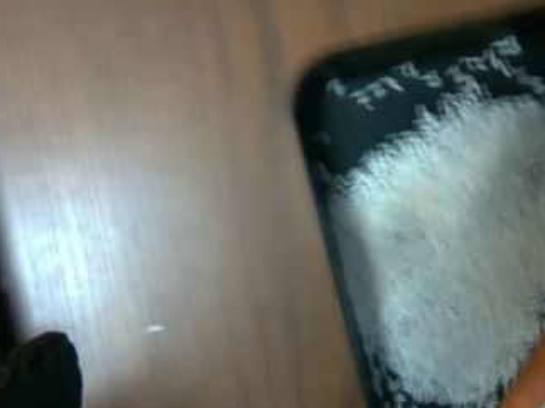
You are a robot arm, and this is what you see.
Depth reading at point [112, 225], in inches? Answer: 11.1 in
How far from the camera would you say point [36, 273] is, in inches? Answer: 11.2 in
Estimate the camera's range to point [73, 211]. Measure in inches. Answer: 11.1 in
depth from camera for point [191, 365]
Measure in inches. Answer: 11.3 in
